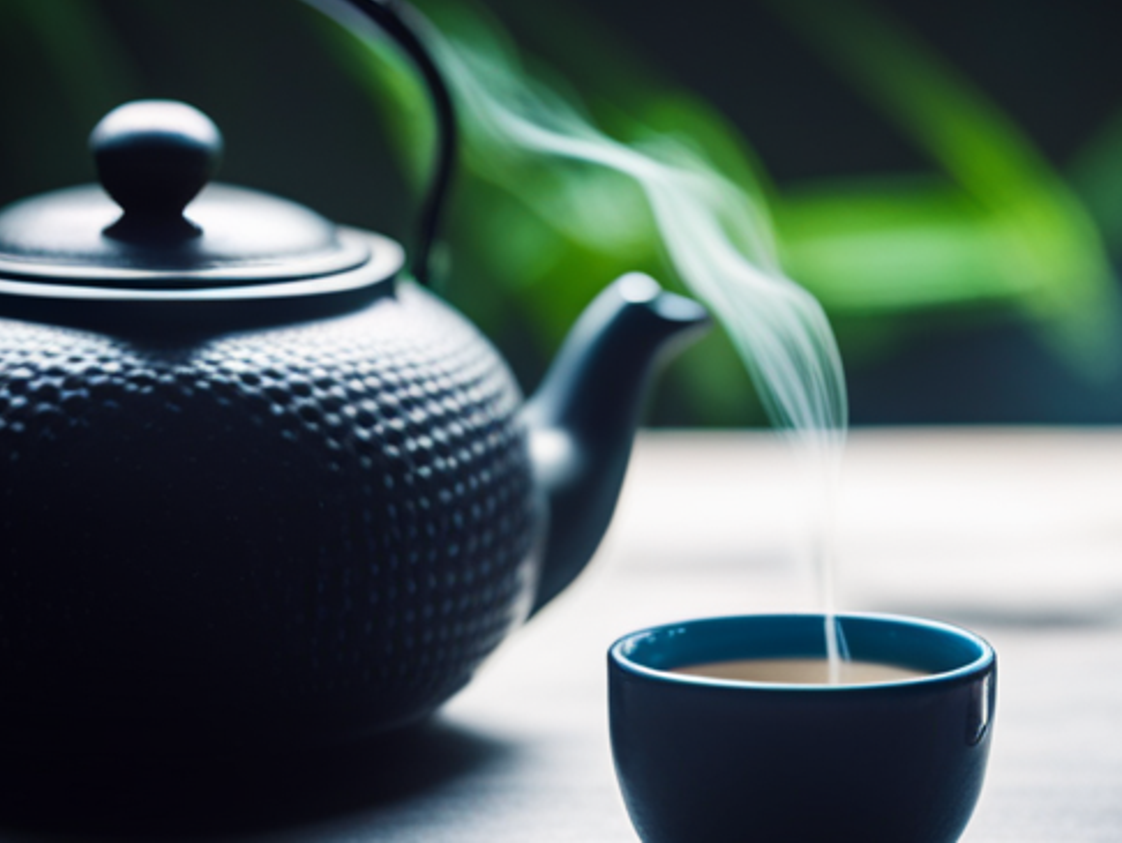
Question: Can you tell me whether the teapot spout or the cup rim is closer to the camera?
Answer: the cup rim

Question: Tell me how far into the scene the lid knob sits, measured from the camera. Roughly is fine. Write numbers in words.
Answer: four hundred eighty-seven millimetres

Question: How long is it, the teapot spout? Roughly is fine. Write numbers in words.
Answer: seventy-seven millimetres

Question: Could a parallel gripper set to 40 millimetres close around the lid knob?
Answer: yes

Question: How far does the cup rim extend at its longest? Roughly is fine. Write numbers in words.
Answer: sixty-seven millimetres

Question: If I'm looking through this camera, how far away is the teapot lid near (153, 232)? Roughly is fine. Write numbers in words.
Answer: four hundred eighty-eight millimetres

